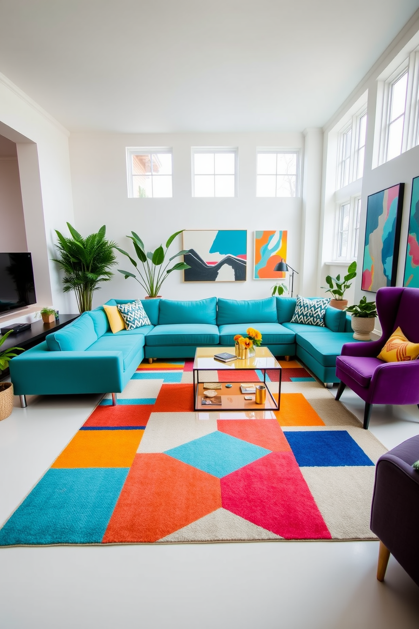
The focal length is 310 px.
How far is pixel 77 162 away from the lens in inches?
217

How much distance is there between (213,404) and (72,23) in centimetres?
375

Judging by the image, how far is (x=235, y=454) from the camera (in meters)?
2.16

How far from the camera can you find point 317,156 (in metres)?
5.47

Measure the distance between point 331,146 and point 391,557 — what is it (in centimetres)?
558

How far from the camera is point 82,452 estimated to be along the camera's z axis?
2.22 meters

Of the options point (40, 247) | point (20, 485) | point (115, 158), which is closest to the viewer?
point (20, 485)

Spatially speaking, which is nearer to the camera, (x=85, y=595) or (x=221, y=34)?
(x=85, y=595)

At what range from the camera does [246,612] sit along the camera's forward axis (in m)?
1.20

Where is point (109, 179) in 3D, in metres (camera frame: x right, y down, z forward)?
(-1.79, -2.40, 5.59)

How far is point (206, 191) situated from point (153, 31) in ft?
9.29

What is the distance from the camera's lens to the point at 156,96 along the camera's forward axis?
4.23m

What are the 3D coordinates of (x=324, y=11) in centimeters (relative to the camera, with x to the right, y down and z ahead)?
(103, -272, 282)

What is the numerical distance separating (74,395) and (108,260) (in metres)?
2.66

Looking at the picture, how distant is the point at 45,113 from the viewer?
4.63 m

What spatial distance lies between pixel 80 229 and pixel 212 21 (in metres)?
3.86

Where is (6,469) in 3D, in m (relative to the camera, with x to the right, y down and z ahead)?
(-1.32, 1.01, 2.04)

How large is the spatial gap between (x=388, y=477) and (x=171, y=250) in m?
5.08

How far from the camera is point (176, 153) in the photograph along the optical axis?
5.54 meters

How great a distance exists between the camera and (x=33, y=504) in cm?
174

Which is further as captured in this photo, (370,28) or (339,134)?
(339,134)

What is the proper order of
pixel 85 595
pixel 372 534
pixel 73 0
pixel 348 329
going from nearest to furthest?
pixel 85 595
pixel 372 534
pixel 73 0
pixel 348 329

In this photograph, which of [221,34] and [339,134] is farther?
[339,134]
